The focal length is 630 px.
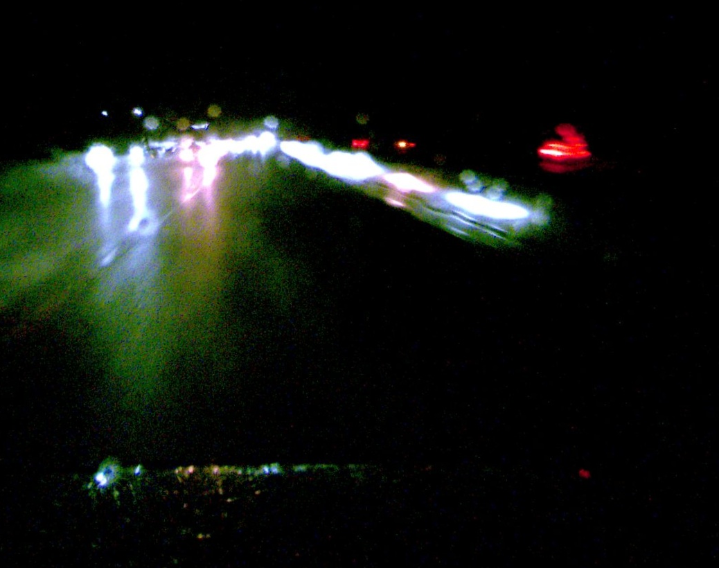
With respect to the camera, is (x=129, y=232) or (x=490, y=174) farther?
(x=490, y=174)

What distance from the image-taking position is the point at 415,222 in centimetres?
1198

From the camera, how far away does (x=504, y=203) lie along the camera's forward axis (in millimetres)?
8265

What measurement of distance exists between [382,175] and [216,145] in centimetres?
2352

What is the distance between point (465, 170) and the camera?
54.7 feet

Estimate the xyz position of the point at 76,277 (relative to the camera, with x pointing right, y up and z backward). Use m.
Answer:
(-3.45, 0.02, -7.52)

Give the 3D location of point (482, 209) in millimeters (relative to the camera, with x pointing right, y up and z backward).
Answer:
(1665, 1018, -8981)

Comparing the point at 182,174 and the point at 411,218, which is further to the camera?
the point at 182,174

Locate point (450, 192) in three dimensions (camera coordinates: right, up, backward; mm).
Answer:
(1438, 1433, -10258)

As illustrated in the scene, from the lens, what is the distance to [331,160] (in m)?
25.8

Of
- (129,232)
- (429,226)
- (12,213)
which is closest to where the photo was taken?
(129,232)

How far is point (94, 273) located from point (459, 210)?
5319 millimetres

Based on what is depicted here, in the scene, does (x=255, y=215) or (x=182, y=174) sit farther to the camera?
(x=182, y=174)

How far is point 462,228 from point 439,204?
4.39 ft

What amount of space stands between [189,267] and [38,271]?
194cm

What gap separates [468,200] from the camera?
9.40 metres

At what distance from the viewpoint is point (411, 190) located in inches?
501

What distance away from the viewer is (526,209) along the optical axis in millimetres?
7620

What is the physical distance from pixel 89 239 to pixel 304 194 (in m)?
7.81

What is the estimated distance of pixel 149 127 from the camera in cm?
3495

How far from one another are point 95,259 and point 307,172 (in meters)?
18.2

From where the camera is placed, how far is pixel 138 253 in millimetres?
8962

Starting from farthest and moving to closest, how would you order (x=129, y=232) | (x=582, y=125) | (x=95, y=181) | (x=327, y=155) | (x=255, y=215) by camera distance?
(x=582, y=125), (x=327, y=155), (x=95, y=181), (x=255, y=215), (x=129, y=232)
